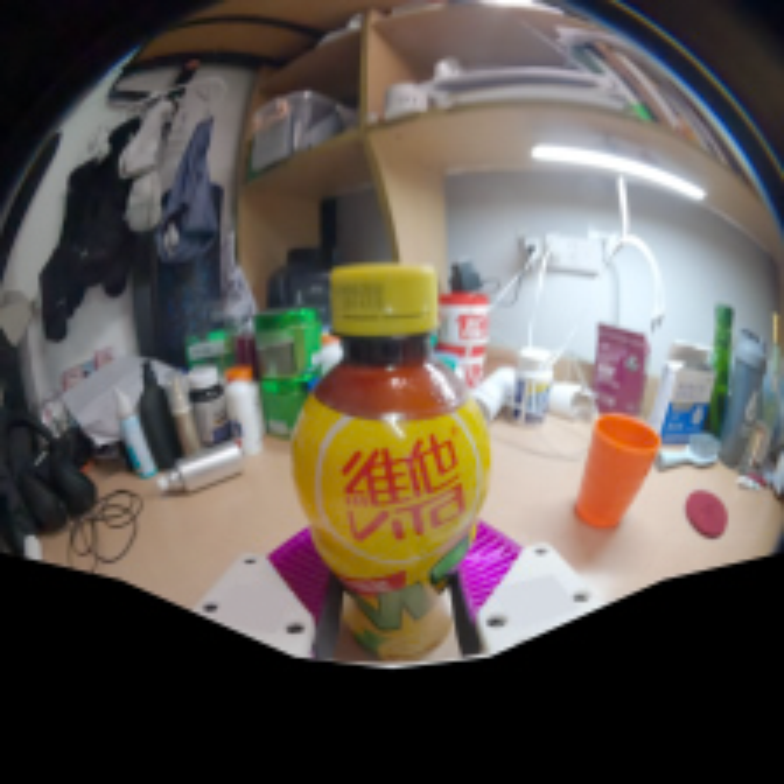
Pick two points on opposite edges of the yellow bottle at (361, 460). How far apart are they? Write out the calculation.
True size ≈ 4.7 cm
Opposite edges: (292, 460), (488, 460)
Size in pixels = 488 − 292 = 196 px
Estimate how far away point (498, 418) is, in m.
0.467
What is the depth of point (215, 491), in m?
0.291
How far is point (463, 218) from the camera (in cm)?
63.8
